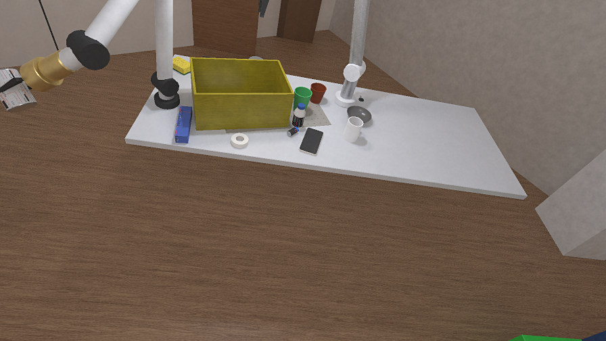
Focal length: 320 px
**Question:** How far away from the viewer does the spot at pixel <263, 85> sit in m?
**Answer:** 1.51 meters

**Question:** What depth would a depth sensor at the camera report for the phone at <311, 141> in m?
**Answer:** 1.35 meters

**Question:** quick check: the cup at <301, 99> or the spot at pixel <243, 214> closer to cam?
**Answer:** the cup at <301, 99>

**Question:** Tell me whether the mug at <352, 130> is closer to the camera than the spot at pixel <333, 307>. Yes or no?
**Answer:** yes

**Question:** Any idea how far the mug at <352, 130> is from the cup at <301, 99> in m?
**Answer:** 0.26 meters

